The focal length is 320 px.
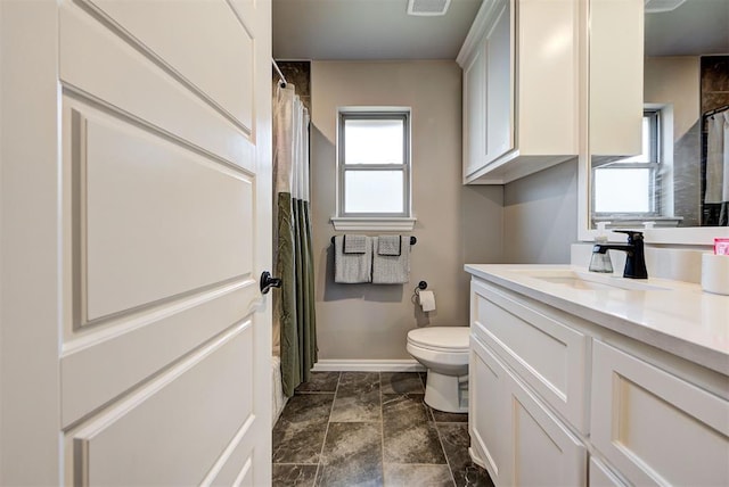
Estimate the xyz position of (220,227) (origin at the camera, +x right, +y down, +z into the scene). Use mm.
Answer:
(-311, -36, 693)

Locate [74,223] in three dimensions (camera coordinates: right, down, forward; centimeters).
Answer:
(-33, -2, 36)

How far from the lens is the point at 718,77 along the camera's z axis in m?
0.93

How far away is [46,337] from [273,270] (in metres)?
1.54

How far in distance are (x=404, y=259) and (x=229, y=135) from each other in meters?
1.79

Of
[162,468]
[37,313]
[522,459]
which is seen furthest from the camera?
[522,459]

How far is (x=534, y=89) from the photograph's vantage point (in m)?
1.49

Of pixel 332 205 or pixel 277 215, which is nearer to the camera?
pixel 277 215

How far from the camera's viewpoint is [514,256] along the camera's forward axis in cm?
222

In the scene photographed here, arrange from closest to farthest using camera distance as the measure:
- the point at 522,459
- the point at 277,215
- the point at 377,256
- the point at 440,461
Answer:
the point at 522,459 → the point at 440,461 → the point at 277,215 → the point at 377,256

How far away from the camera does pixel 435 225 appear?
245cm

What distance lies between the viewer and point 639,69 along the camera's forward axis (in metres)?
1.21

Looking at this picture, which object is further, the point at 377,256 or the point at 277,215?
the point at 377,256

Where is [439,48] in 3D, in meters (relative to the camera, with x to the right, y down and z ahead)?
(0.52, -1.37, 2.25)

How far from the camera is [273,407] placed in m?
1.76

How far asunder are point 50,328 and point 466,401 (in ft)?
6.62

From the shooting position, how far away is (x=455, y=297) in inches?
96.3

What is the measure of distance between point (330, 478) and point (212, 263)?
48.9 inches

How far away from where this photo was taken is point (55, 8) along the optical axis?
0.34 meters

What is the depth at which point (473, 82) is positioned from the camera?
2.13m

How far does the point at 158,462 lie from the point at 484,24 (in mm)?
2324

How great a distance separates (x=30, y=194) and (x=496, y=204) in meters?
2.51
